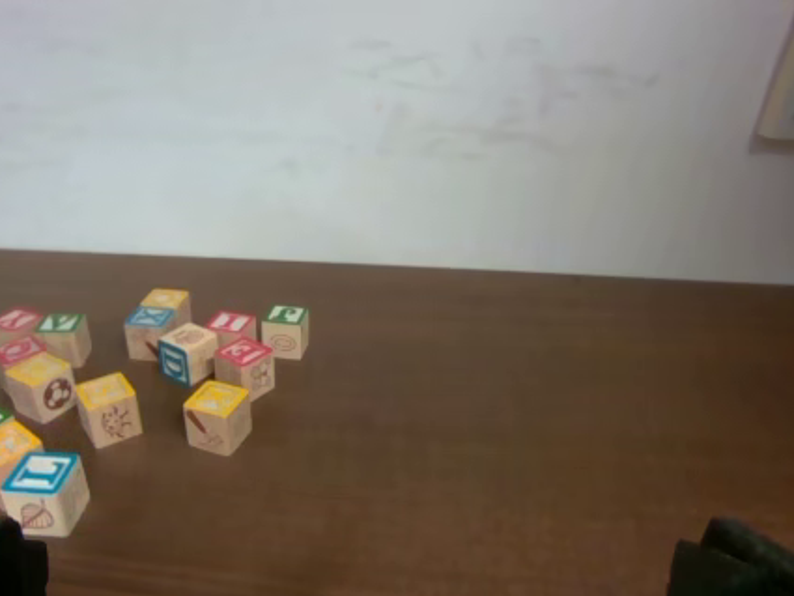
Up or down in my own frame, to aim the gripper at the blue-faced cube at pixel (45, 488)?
Down.
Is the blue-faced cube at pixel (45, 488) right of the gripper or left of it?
Left.
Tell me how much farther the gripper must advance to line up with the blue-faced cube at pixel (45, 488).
16.8 centimeters.
